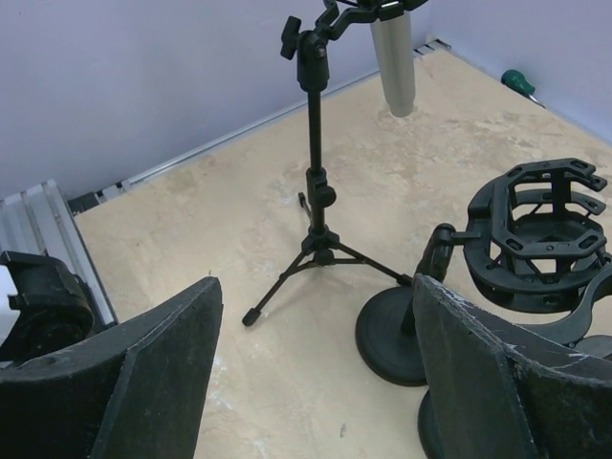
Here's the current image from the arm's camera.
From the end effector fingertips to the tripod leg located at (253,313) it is 0.32 metres.
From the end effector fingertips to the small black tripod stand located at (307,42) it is 0.20 metres.
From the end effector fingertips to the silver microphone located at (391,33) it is 0.24 metres.
